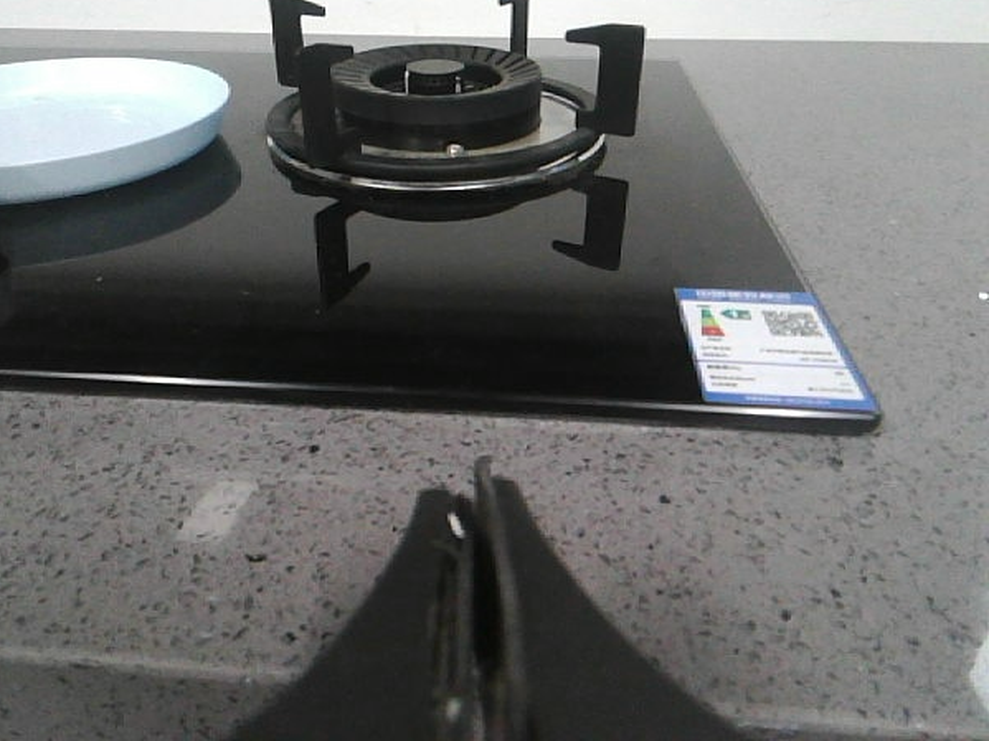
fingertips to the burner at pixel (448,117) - 29.0 centimeters
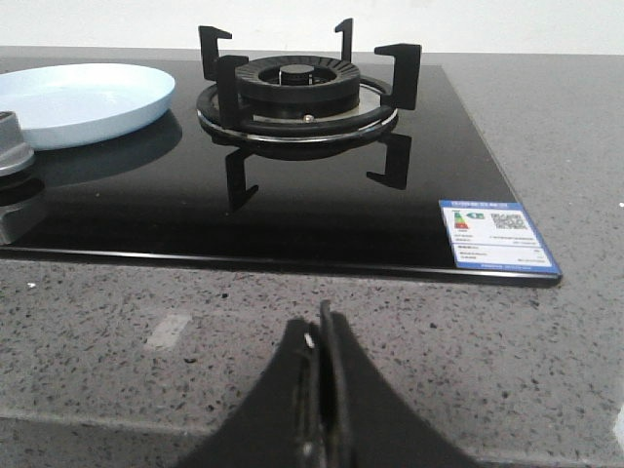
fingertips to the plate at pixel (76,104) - 39.8 centimeters
